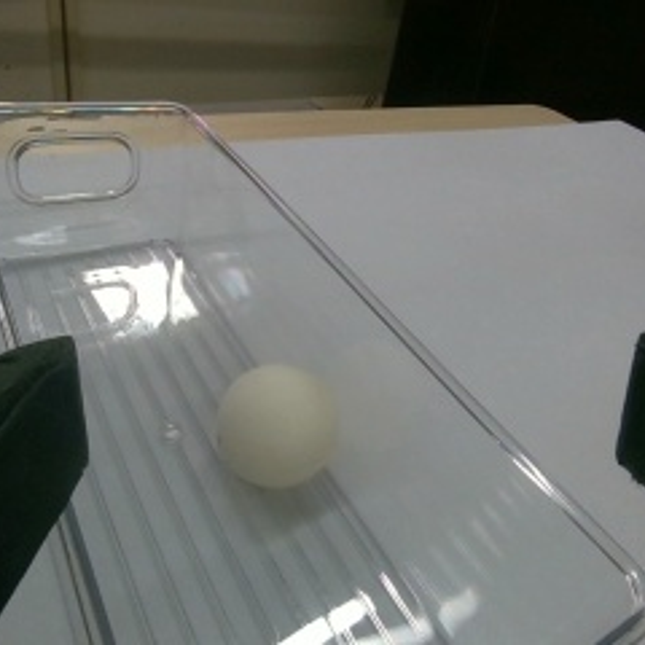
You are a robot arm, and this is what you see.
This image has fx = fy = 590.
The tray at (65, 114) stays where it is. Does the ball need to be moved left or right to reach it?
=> left
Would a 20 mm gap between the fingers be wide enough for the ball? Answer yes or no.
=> No
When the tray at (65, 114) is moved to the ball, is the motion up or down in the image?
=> down
